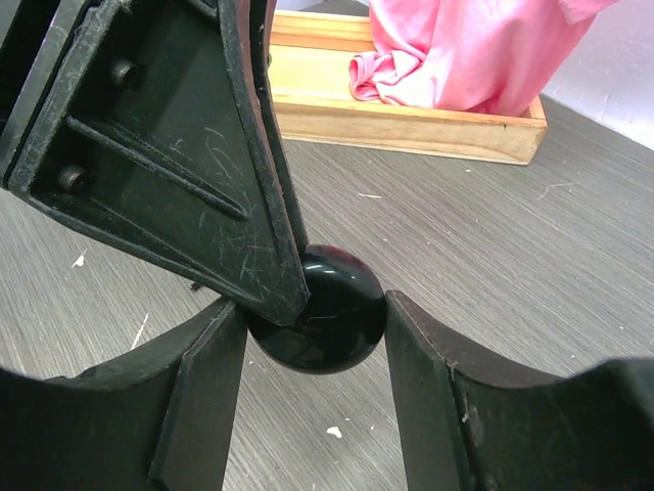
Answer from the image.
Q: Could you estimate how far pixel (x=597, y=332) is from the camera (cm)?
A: around 33.3 centimetres
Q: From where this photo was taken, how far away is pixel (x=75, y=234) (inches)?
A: around 15.4 inches
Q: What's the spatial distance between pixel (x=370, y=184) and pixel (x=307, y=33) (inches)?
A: around 12.1 inches
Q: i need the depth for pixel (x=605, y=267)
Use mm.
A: around 375 millimetres
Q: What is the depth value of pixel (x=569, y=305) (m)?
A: around 0.349 metres
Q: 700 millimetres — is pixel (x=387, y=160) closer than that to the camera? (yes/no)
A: yes
